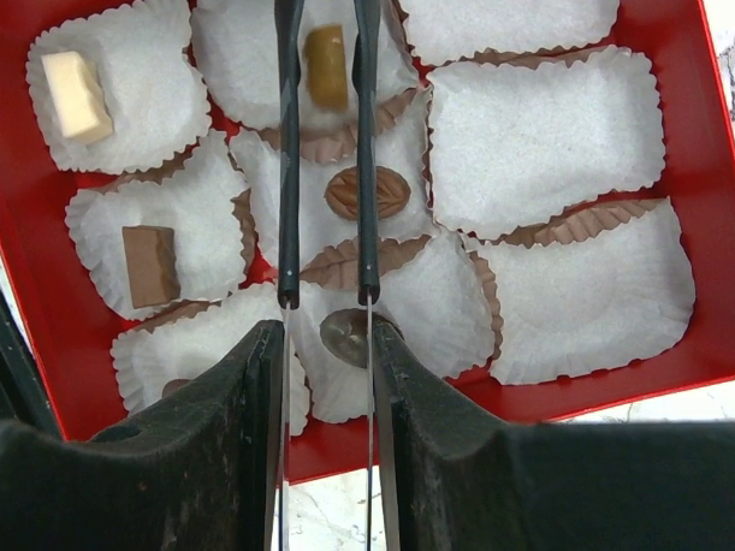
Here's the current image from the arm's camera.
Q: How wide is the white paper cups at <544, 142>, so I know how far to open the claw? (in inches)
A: 2.3in
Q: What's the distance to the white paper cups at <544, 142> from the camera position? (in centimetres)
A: 20.7cm
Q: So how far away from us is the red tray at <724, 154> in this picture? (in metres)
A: 0.166m
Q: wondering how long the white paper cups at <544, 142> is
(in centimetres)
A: 8.8cm
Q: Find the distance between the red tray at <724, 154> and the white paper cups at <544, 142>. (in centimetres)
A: 6.1cm
